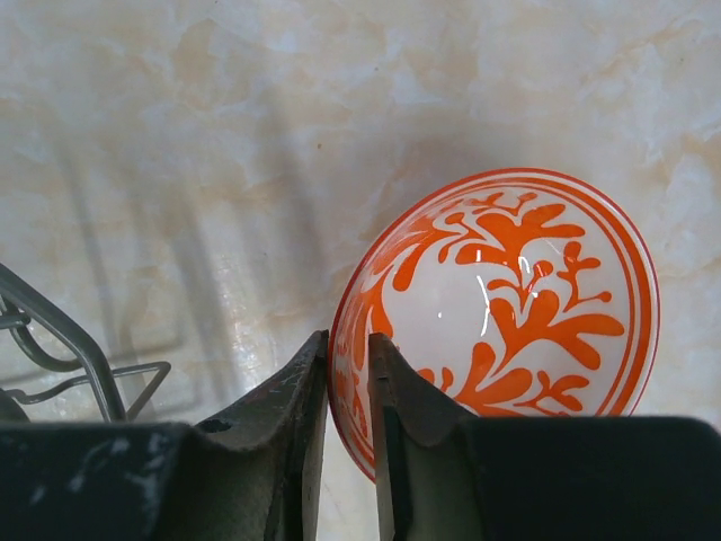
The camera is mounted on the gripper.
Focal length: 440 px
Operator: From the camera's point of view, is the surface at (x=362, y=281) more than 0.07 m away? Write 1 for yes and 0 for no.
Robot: 1
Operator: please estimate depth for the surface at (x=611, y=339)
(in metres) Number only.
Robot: 0.16
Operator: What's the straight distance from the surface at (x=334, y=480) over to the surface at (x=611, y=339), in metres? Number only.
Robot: 0.14
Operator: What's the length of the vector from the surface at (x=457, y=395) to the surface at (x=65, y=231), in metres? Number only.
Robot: 0.17
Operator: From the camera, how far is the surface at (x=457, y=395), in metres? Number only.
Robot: 0.18
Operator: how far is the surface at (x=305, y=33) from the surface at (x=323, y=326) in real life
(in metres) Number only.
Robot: 0.12
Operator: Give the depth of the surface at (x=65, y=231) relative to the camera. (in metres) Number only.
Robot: 0.17
